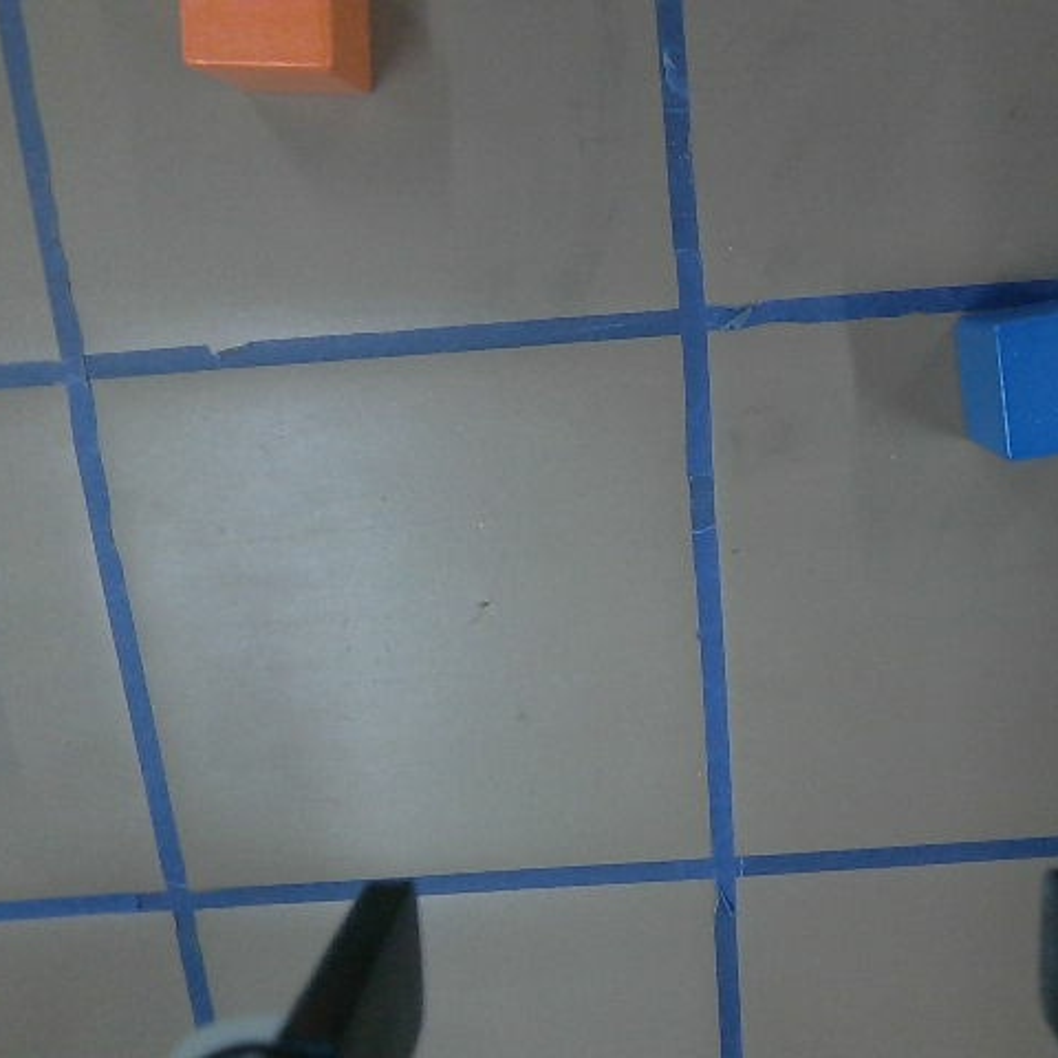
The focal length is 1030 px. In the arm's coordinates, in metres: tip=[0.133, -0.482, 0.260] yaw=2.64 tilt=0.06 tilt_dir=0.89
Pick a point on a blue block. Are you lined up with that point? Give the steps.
Blue block: pixel (1052, 373)
Where the gripper would land: (685, 559)
Gap right in the picture ≈ 0.125 m
Gap up in the picture ≈ 0.073 m
Picture right, in the arm's axes = (cos(yaw), sin(yaw)) = (cos(2.64), sin(2.64)) = (-0.877, 0.481)
Picture up, in the arm's axes = (-sin(yaw), cos(yaw)) = (-0.481, -0.877)
Move = gap right * picture right + gap up * picture up = 0.125 * (-0.877, 0.481) + 0.073 * (-0.481, -0.877) = (-0.145, -0.004) m
Goal = tip + move = (0.133, -0.482) + (-0.145, -0.004) = (-0.012, -0.486) m
Distance to move = sqrt((-0.145)^2 + (-0.004)^2) = 0.145 m
Lined up (within 0.02 m)? 0.145 >= 0.02, so no
